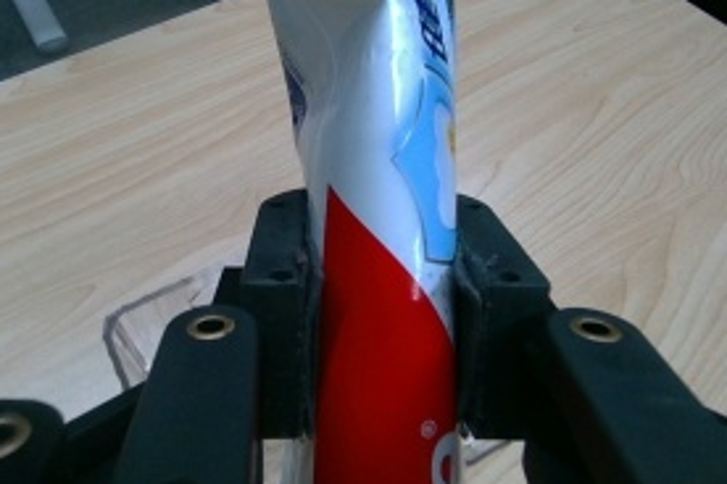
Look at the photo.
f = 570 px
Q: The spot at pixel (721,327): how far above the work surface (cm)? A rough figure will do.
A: roughly 0 cm
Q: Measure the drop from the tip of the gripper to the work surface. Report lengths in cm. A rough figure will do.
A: roughly 18 cm
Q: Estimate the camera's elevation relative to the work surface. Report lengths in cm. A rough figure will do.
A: roughly 28 cm
